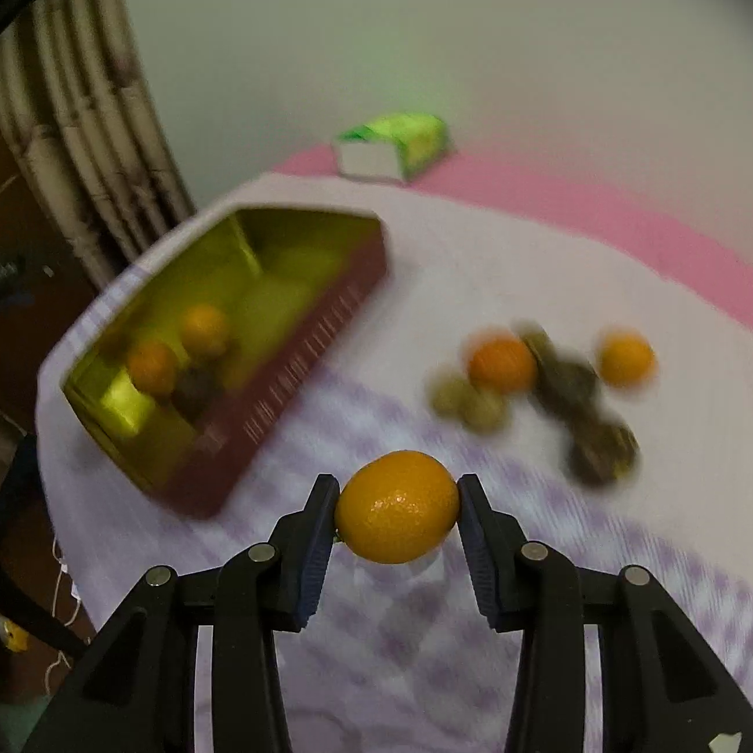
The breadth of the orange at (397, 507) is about 4 centimetres.
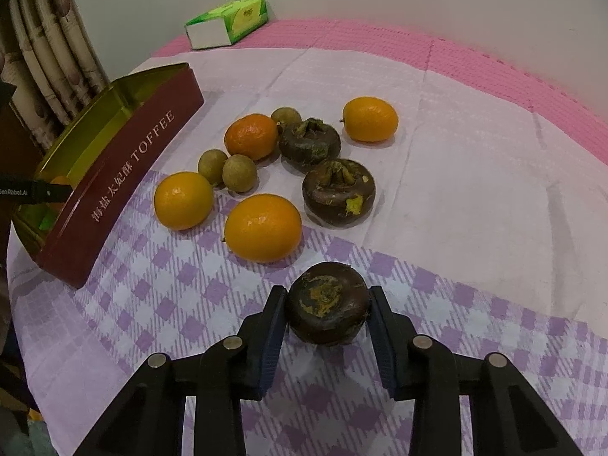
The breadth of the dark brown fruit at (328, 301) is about 4 centimetres.
